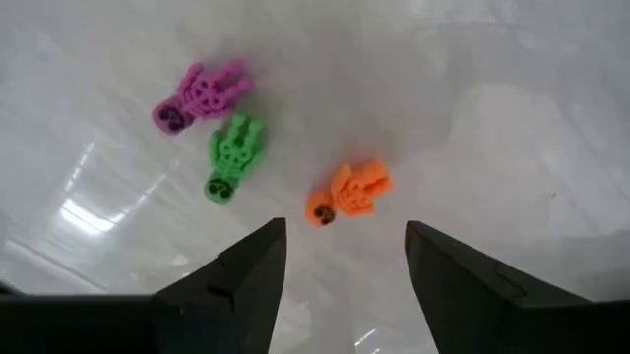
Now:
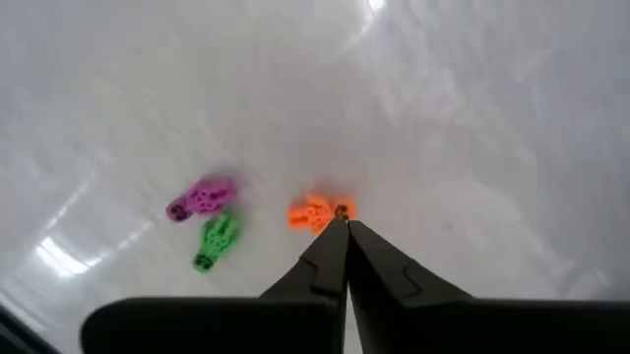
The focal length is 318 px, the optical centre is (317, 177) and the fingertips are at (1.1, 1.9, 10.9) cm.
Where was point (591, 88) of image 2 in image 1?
out of view
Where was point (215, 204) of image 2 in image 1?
[223, 98]
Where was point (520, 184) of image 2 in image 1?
out of view
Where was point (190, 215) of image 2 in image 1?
[191, 122]
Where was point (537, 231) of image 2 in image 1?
out of view
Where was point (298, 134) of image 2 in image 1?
out of view
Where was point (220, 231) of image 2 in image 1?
[238, 141]
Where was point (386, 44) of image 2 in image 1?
out of view
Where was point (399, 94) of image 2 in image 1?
out of view
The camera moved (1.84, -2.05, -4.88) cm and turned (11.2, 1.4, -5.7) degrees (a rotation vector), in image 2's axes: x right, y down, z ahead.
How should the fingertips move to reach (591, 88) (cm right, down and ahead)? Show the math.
Same point in image 1: out of view, so can't triangulate
Depth by eye ≈ 14.7 cm
Right of the camera ≈ 12.8 cm
Down from the camera ≈ -4.2 cm
From the fingertips = (right, down, depth) - fingertips = (12.8, -4.2, 14.7) - (1.1, 1.9, 10.9) = (11.7, -6.1, 3.8) cm
Between the fingers? no
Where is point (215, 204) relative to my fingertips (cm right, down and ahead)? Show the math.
Same point in image 1: (223, 98)
Lens distortion: small
Without the rotation = (223, 98) rotated by (-11.2, -1.4, 5.7) degrees = (223, 152)
Parallax in y = 152 - 204 = -52 px
Pixels from centre = 152 - 177 = -25 px
Depth = (focal length · move down - pixels from centre · move ahead) / parallax = (318 · (-2.05) - (-25) · (-4.88)) / (-52) = (-651.9 - 122) / (-52) = -773.9 / (-52) = 14.9 cm
Right of the camera = (x - centre x) · depth / focal length = (215 - 317) · 14.9 / 318 = -4.8 cm
Down from the camera = (y - centre y) · depth / focal length = (204 - 177) · 14.9 / 318 = 1.3 cm
From the fingertips = (right, down, depth) - fingertips = (-4.8, 1.3, 14.9) - (1.1, 1.9, 10.9) = (-5.9, -0.6, 4.0) cm
Between the fingers? no
